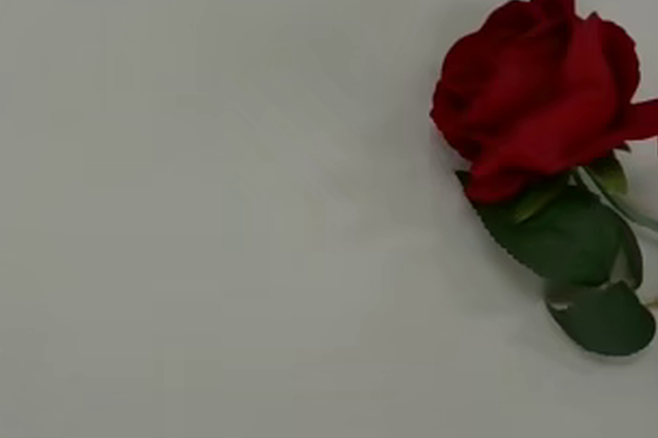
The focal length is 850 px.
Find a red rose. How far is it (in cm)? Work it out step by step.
Pixel: (531, 91)
Edge pixels: (443, 135), (632, 46)
Apparent size = √((632 - 443)² + (135 - 46)²) = 209 px
True size ≈ 8.2 cm
Depth = focal length × true size / apparent size = 850 × 8.2 / 209 = 33.3 cm
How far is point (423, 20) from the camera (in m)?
0.372
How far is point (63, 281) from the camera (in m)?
0.315
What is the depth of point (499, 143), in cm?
31.4
